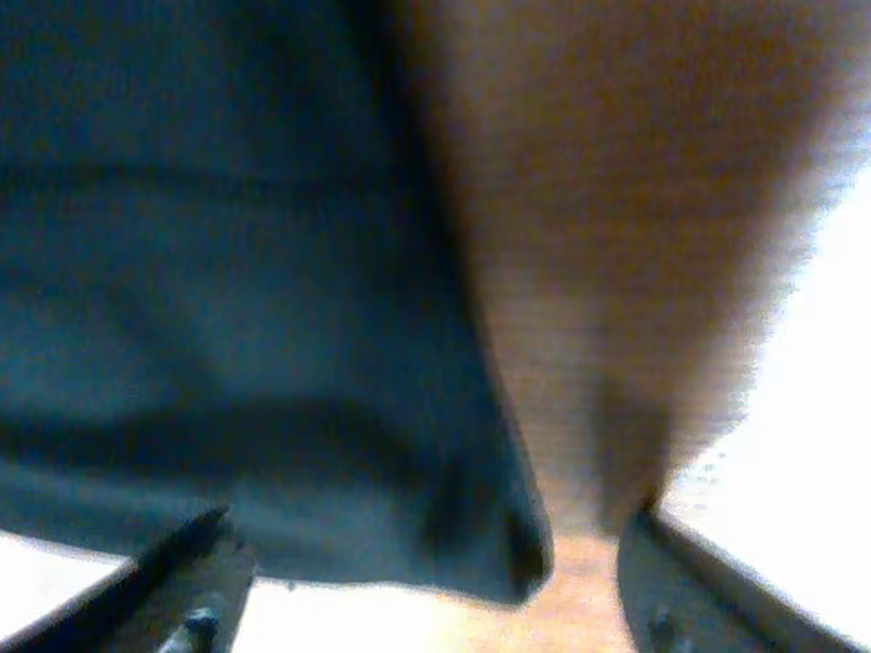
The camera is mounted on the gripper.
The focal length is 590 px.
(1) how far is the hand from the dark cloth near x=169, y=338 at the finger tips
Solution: It measures 5.4 cm.
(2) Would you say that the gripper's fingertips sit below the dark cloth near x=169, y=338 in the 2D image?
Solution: Yes.
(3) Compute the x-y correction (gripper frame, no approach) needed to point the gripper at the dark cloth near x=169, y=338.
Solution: You'd move 4.3 cm to the left and 2.9 cm up.
